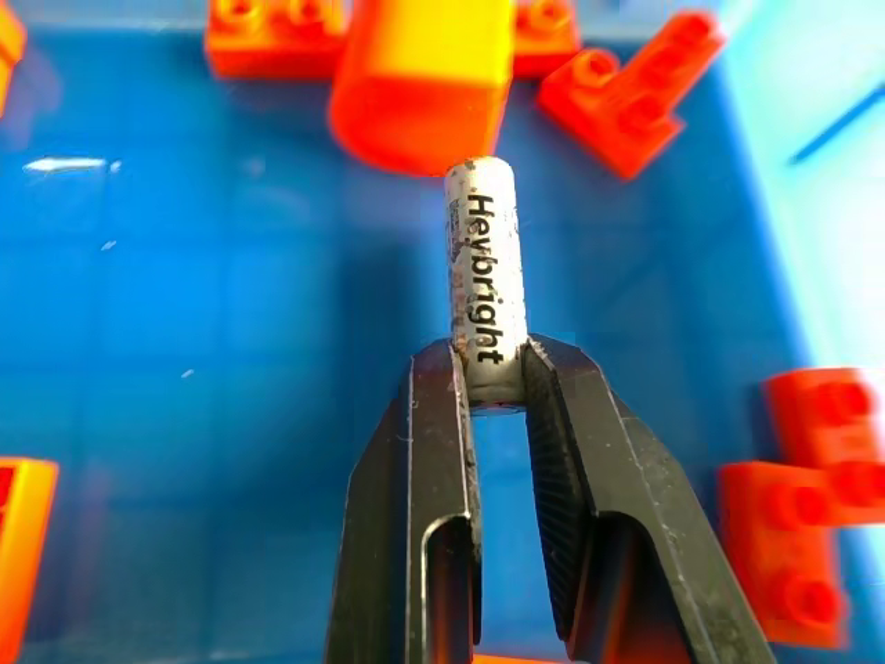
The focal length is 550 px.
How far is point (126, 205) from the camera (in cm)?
11.7
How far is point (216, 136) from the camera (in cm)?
12.3
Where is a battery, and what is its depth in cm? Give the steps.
Position in the image: (490, 332)
Opposite edges: (449, 283), (521, 280)
Span in the image = √((521 - 449)² + (283 - 280)²) = 72 px
True span ≈ 1.3 cm
Distance = focal length × true span / span in the image = 550 × 1.3 / 72 = 9.9 cm
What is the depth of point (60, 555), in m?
0.095
